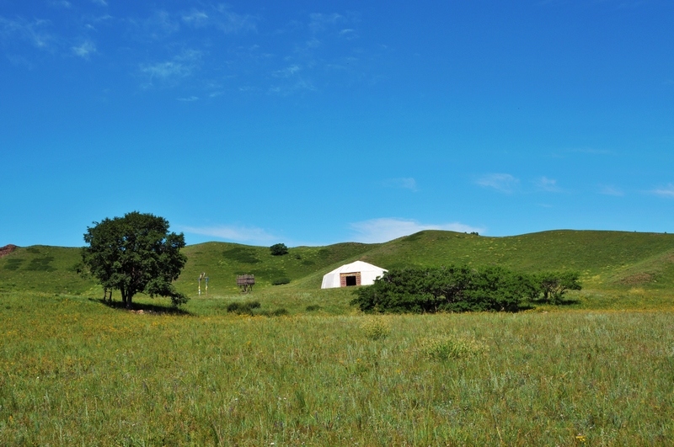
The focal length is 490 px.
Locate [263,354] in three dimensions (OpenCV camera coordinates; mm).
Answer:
(-1755, 3130, 11602)

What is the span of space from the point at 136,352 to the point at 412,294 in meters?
27.1

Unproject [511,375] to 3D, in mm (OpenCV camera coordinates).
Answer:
(2952, 2575, 8227)

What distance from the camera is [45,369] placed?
11.0 metres

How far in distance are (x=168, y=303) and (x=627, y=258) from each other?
66003mm

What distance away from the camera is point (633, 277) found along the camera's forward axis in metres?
57.6

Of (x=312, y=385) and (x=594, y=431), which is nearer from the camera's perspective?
(x=594, y=431)

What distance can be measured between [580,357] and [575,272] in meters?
40.4

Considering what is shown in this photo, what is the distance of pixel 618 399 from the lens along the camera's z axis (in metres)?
6.75

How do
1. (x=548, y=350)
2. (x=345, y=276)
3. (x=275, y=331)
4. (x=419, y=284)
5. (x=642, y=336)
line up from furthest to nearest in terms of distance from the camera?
(x=345, y=276) > (x=419, y=284) > (x=275, y=331) > (x=642, y=336) > (x=548, y=350)

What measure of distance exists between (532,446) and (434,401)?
6.42ft

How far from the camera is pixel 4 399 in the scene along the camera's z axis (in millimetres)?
8172

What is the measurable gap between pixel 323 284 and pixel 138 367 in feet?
208

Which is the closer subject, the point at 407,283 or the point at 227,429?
the point at 227,429

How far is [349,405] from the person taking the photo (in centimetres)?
690

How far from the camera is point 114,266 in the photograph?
38625 millimetres

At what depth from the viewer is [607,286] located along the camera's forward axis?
56156 millimetres

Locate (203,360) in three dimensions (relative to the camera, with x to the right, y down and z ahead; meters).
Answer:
(-3.04, 3.13, 11.10)

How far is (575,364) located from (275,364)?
5.87 metres

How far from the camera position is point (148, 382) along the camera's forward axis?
9031 millimetres

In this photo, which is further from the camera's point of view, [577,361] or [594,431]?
[577,361]

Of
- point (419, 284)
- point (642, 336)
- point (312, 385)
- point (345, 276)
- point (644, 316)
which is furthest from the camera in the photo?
point (345, 276)

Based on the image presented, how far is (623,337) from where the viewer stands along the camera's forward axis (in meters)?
12.5
